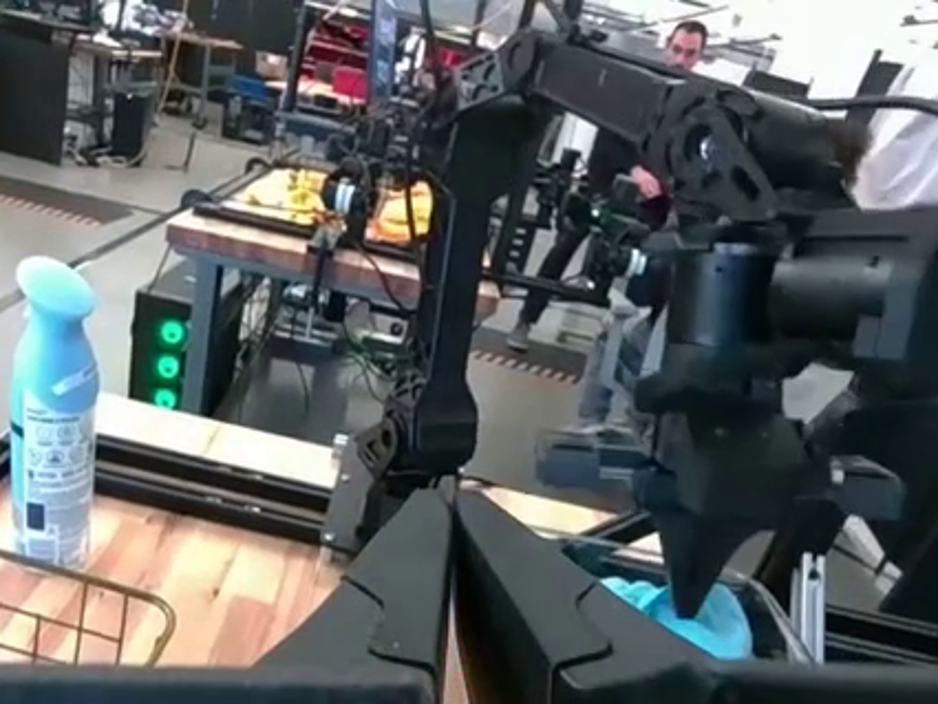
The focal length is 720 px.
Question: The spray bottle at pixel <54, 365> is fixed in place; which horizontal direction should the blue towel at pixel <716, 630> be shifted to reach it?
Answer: left

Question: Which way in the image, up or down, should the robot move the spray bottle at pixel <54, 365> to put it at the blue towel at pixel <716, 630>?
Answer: down

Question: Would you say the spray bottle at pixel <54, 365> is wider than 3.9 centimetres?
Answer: Yes.

